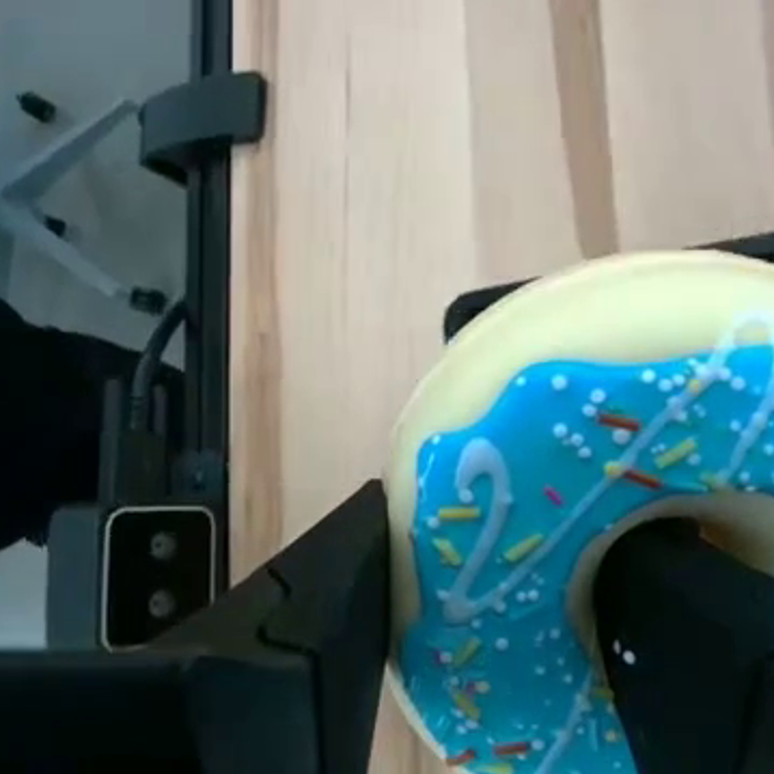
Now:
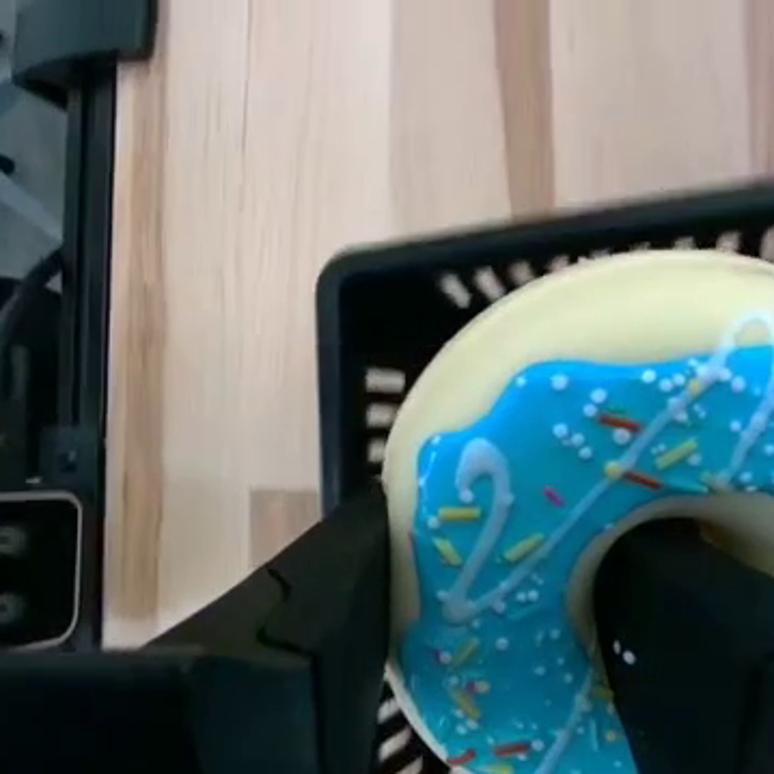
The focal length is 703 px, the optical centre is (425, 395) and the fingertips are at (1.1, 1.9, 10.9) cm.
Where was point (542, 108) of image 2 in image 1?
[604, 174]
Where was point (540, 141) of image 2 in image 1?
[603, 200]
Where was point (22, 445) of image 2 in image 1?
[161, 468]
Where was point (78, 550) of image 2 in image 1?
[212, 554]
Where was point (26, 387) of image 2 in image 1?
[165, 419]
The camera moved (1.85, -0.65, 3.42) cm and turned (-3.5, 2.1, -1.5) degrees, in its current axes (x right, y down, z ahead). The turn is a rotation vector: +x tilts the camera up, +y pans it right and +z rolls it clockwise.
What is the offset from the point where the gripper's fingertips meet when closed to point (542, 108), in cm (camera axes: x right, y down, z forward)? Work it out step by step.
Match in image 1: (604, 174)
Lens distortion: small
With the camera's turn undone = (604, 174) rotated by (3.5, -2.1, 1.5) degrees = (587, 133)
Disparity in x = 587 − 542 = 45 px
Pixels from centre = 587 − 425 = 162 px
Depth = (focal length × move right − pixels from centre × move ahead) ÷ disparity = (703 × 1.85 − 162 × 3.42) ÷ 45 = (1300.55 − 554.04) ÷ 45 = 746.51 ÷ 45 = 16.6 cm
Right of the camera = (x − centre x) × depth ÷ focal length = (542 − 425) × 16.6 ÷ 703 = 2.8 cm
Down from the camera = (y − centre y) × depth ÷ focal length = (108 − 395) × 16.6 ÷ 703 = -6.8 cm
Offset = (right, down, depth) − fingertips = (2.8, -6.8, 16.6) − (1.1, 1.9, 10.9) = (1.7, -8.7, 5.7) cm
Would closing now pinch that exact spot? no
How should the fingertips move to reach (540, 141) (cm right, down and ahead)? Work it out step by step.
Match in image 1: (603, 200)
Lens distortion: small
With the camera's turn undone = (603, 200) rotated by (3.5, -2.1, 1.5) degrees = (585, 159)
Disparity in x = 585 − 540 = 45 px
Pixels from centre = 585 − 425 = 160 px
Depth = (focal length × move right − pixels from centre × move ahead) ÷ disparity = (703 × 1.85 − 160 × 3.42) ÷ 45 = (1300.55 − 547.2) ÷ 45 = 753.35 ÷ 45 = 16.7 cm
Right of the camera = (x − centre x) × depth ÷ focal length = (540 − 425) × 16.7 ÷ 703 = 2.7 cm
Down from the camera = (y − centre y) × depth ÷ focal length = (141 − 395) × 16.7 ÷ 703 = -6.0 cm
Offset = (right, down, depth) − fingertips = (2.7, -6.0, 16.7) − (1.1, 1.9, 10.9) = (1.6, -7.9, 5.8) cm
Would closing now pinch that exact spot? no
